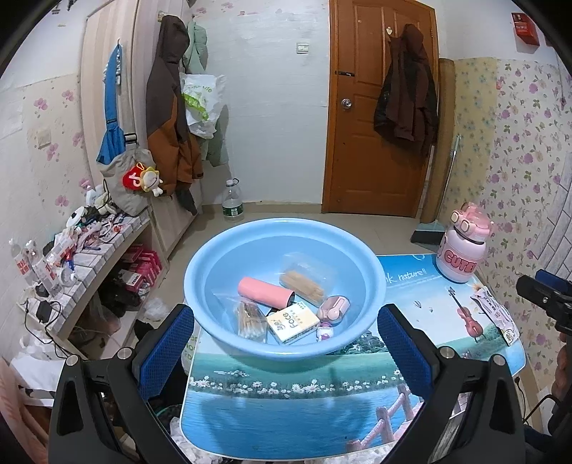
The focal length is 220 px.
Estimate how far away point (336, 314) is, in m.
0.280
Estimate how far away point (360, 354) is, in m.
0.257
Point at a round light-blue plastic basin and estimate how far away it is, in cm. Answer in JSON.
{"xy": [253, 248], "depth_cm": 36.4}
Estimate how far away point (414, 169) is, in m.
1.515
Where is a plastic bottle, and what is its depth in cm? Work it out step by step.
Pixel: (233, 210)
Edges: (229, 179), (234, 221)
Apparent span = √((234 − 229)² + (221 − 179)²) = 42 px
Physical span ≈ 31.6 cm
Distance from the camera = focal length × physical span ÷ apparent span = 220 × 31.6 ÷ 42 = 165.5 cm
